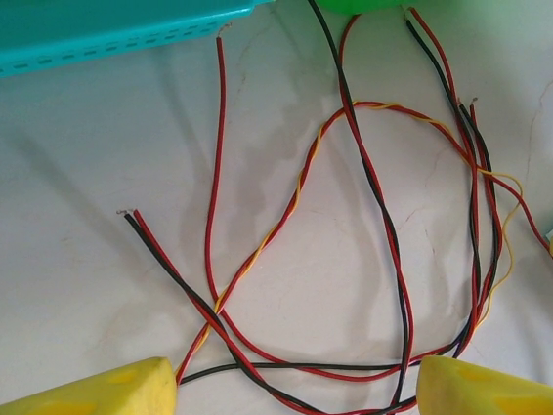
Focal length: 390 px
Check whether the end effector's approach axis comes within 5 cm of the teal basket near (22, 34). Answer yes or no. no
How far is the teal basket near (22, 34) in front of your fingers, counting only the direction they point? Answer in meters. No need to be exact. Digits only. 0.06
